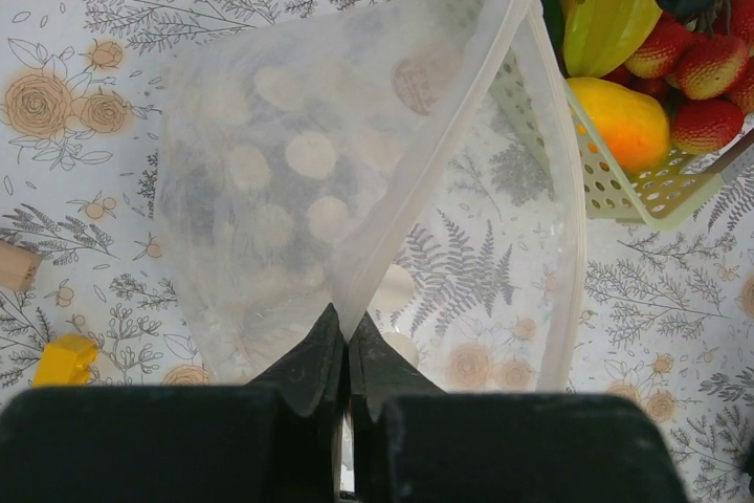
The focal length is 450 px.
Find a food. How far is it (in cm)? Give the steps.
Location: (710, 119)
Opposite edges: (707, 100), (707, 153)
Size in the image = 153 - 100 = 53 px
True size ~ 3.6 cm
Distance = focal length * true size / size in the image = 450 * 3.6 / 53 = 30.6 cm
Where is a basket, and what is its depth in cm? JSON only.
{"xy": [663, 201], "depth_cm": 30.9}
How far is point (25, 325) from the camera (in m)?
0.30
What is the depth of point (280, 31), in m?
0.33
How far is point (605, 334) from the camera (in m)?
0.38
